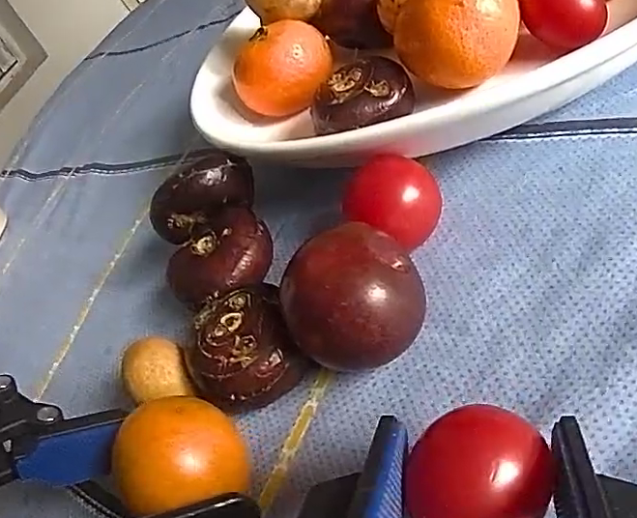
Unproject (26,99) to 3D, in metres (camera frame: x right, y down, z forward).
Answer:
(-0.754, -0.390, 1.331)

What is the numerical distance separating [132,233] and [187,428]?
169 mm

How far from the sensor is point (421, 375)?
0.16 meters

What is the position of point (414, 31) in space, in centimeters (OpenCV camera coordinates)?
(3.0, -8.0, 19.7)

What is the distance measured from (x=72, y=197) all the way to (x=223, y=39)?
0.16 m

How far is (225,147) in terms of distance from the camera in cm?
22.1

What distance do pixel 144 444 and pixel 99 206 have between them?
0.23 meters

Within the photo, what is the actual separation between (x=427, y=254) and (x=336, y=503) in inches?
4.05

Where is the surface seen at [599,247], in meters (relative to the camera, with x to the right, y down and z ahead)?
(0.076, -0.003, 0.150)

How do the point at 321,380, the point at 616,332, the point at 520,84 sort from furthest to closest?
1. the point at 321,380
2. the point at 520,84
3. the point at 616,332

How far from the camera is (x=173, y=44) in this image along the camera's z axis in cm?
48.9

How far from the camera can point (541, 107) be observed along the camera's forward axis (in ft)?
0.55

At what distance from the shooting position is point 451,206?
7.53 inches

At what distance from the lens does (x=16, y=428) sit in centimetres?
15.9

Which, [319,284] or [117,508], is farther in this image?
[117,508]

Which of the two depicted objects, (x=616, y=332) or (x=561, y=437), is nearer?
(x=561, y=437)

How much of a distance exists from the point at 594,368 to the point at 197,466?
0.340 ft

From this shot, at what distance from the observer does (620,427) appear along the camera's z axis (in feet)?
0.39

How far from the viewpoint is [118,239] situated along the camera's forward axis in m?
0.30

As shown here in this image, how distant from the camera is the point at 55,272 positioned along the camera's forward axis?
331mm

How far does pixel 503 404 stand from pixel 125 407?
0.15 meters

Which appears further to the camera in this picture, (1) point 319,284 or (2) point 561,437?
(1) point 319,284

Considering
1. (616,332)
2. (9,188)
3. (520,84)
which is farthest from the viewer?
(9,188)
